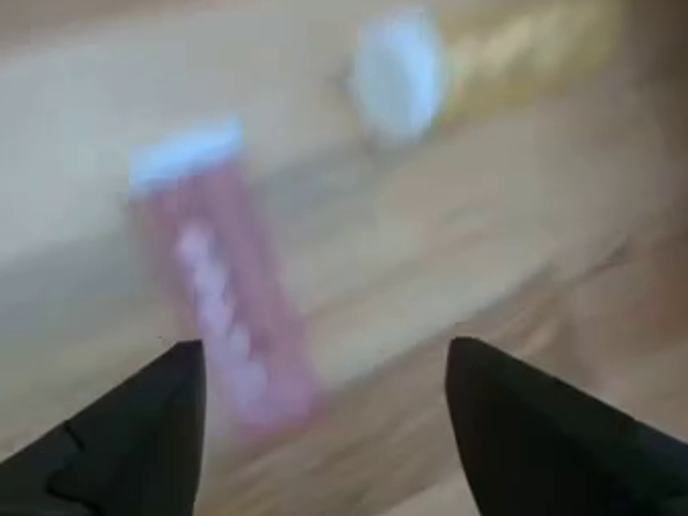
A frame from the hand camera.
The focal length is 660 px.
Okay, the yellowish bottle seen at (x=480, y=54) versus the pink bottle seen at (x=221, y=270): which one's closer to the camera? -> The pink bottle is nearer.
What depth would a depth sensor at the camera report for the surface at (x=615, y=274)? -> The surface at (x=615, y=274) sits about 19.1 centimeters away.
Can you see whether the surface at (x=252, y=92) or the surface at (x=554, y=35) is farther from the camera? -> The surface at (x=554, y=35) is more distant.
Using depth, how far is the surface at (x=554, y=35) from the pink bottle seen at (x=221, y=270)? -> They're about 11.2 centimeters apart.
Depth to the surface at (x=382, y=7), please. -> The depth is 16.9 centimeters.
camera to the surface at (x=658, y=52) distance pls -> It's about 20.0 centimeters away.
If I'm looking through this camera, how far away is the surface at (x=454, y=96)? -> Somewhere near 17.5 centimeters.
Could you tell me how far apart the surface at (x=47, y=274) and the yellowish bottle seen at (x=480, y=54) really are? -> I get 12.2 centimeters.
